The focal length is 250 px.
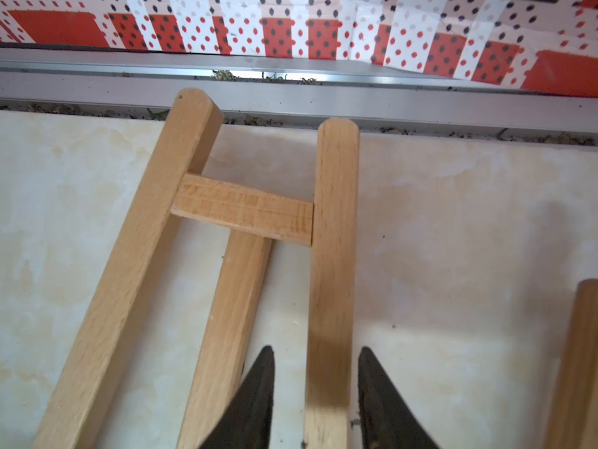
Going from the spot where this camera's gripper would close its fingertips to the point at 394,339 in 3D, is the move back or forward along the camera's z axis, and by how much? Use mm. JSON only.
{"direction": "forward", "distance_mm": 31}

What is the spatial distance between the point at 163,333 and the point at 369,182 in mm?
139

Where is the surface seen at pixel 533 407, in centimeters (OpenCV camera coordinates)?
(11.2, 8.1, 11.5)

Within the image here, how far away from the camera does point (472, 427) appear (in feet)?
0.384

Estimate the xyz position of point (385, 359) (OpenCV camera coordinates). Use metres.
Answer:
(0.044, 0.064, 0.127)

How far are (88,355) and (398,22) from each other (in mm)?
232

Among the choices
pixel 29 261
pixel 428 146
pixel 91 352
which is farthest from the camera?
pixel 29 261

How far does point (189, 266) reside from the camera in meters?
0.147

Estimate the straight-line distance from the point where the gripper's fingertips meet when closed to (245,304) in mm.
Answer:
46

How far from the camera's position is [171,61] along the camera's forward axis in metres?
0.194

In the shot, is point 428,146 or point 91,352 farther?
point 428,146

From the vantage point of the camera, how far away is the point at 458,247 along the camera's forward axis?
0.425 ft

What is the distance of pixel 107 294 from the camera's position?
0.381 feet

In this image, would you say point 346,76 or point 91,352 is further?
point 346,76

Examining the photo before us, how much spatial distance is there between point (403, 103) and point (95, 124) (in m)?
0.200

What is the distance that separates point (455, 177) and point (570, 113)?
89 millimetres

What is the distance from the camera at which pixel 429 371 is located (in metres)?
0.123

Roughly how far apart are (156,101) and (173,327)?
14.2 centimetres

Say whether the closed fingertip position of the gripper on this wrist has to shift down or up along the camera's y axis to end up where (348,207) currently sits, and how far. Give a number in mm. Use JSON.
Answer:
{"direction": "up", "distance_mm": 56}

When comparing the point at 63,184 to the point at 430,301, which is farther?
the point at 63,184

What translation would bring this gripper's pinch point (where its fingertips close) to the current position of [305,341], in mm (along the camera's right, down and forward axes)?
(-1, 8, 37)

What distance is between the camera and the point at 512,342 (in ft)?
0.393

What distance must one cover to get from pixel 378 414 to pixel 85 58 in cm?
28.7

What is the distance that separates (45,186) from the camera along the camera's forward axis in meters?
0.167

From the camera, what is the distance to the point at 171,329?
0.143 m

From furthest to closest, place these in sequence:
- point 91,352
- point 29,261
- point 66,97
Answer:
1. point 66,97
2. point 29,261
3. point 91,352

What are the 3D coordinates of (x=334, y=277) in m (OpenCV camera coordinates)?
(0.015, 0.019, 0.099)
